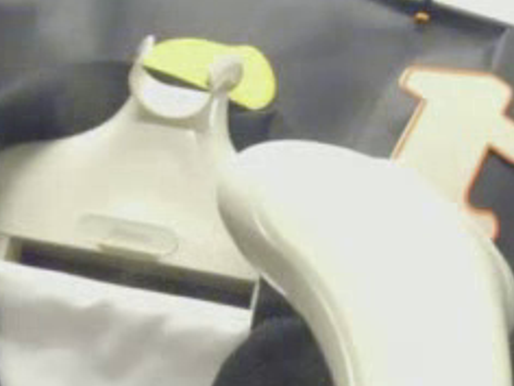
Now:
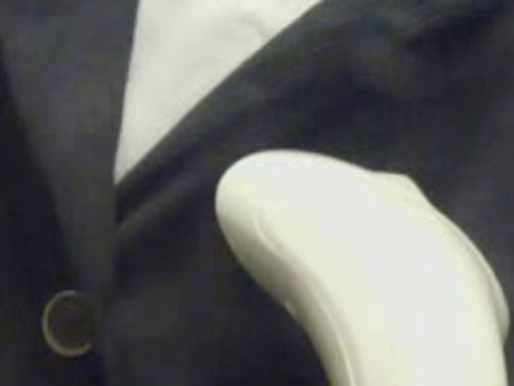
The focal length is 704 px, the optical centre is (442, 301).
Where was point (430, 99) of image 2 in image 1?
out of view
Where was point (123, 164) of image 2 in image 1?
out of view
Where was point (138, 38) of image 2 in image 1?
out of view
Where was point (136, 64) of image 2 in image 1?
out of view
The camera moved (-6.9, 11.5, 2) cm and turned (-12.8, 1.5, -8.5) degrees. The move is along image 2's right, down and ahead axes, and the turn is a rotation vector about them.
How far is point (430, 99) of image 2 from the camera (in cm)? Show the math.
Same point in image 1: out of view, so can't triangulate
Depth by eye ≈ 23.8 cm
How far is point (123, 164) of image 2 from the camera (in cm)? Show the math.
Same point in image 1: out of view, so can't triangulate
Depth by eye ≈ 20.2 cm
